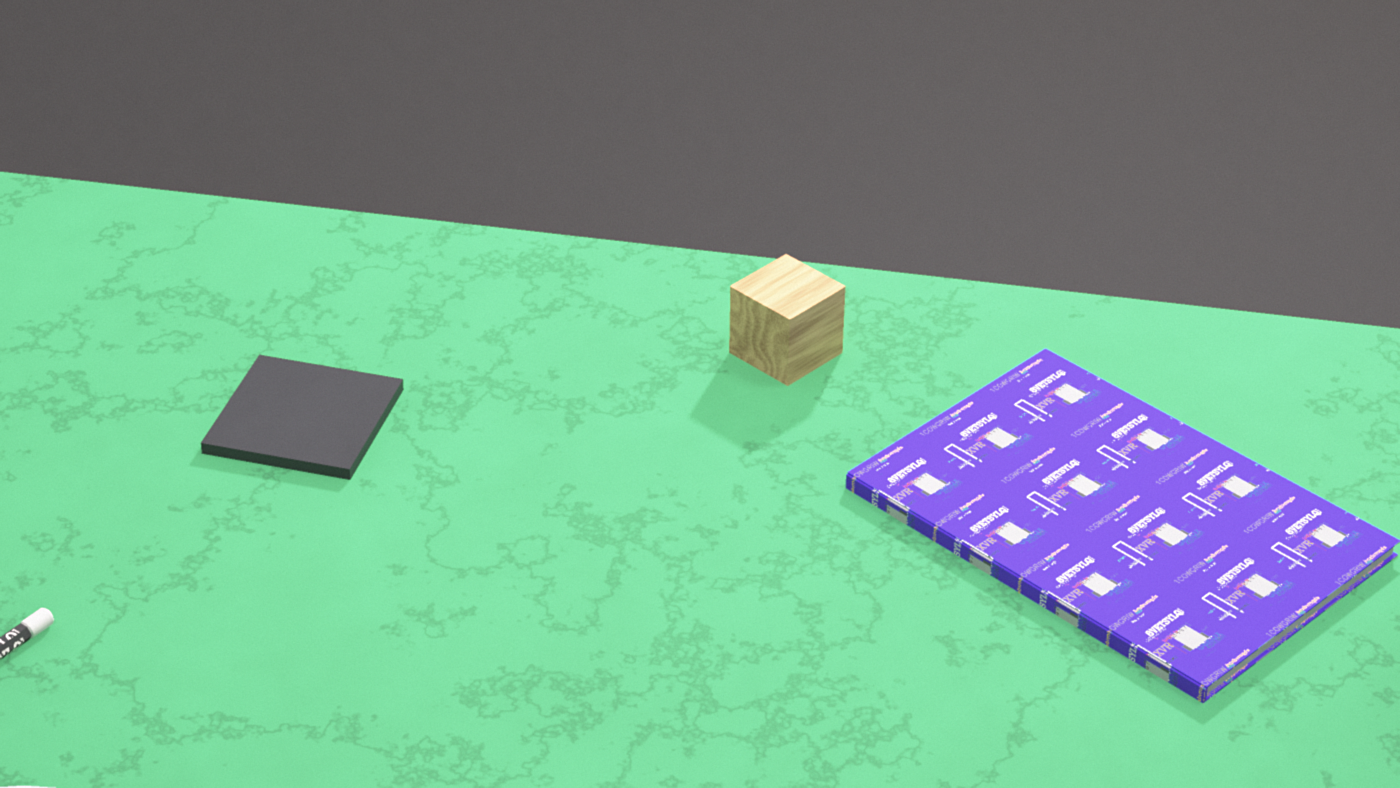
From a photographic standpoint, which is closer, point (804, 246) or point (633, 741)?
point (633, 741)

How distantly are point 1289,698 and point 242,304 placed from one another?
1.880ft

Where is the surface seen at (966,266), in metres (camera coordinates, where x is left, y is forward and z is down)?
(-0.237, 2.810, -0.114)

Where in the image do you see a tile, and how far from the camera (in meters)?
(303,417), 1.523 meters

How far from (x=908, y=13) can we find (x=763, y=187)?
361mm

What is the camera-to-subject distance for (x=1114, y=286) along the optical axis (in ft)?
9.141

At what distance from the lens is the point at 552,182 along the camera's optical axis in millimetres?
2916

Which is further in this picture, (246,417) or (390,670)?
(246,417)

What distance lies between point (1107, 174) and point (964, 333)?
137.2 cm

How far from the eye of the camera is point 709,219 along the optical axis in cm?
286.8

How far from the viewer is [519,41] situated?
3.125 m

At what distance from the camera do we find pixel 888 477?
1485 millimetres

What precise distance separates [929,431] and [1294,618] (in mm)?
206

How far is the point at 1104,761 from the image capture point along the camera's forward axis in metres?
1.342

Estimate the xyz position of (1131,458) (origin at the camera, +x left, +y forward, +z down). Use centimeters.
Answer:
(-20.5, 149.8, 3.1)

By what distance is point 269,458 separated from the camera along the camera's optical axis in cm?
150.0

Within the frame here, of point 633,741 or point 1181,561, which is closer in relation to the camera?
point 633,741

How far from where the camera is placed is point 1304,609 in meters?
1.410
